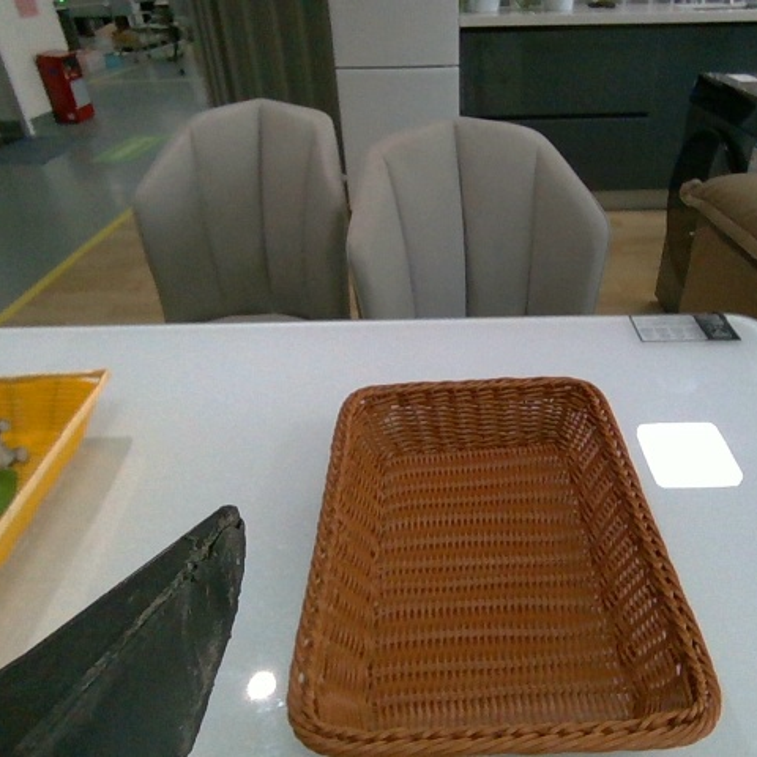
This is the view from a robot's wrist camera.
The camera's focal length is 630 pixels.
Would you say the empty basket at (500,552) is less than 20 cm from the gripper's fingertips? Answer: no
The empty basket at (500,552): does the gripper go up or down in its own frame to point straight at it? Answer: down
